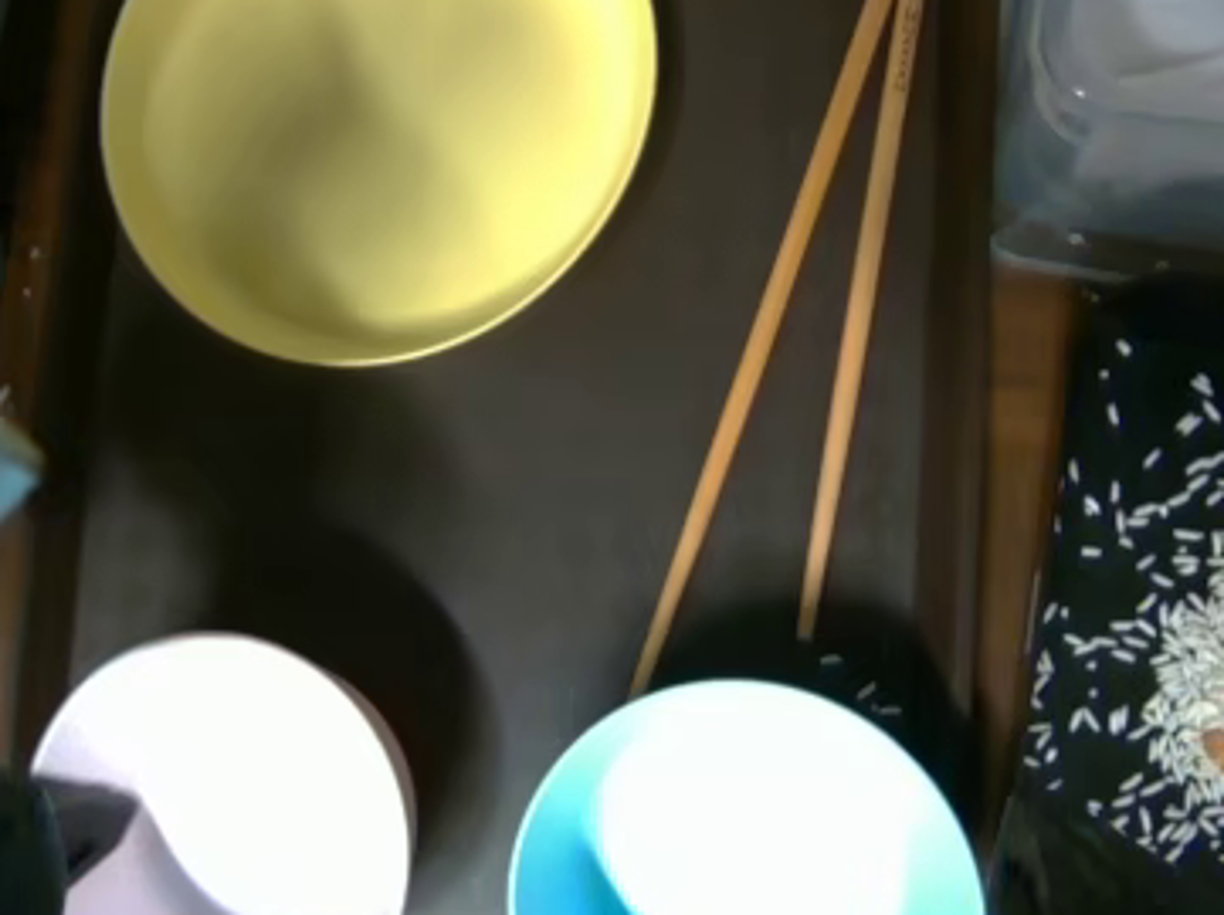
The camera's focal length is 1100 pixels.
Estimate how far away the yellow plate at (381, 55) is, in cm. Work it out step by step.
True size: about 18.2 cm
Edges: (103, 120), (645, 120)
Apparent size = 645 - 103 = 542 px
Distance = focal length * true size / apparent size = 1100 * 18.2 / 542 = 36.9 cm
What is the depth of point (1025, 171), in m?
0.31
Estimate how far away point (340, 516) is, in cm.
36.0
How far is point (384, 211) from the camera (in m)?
0.36
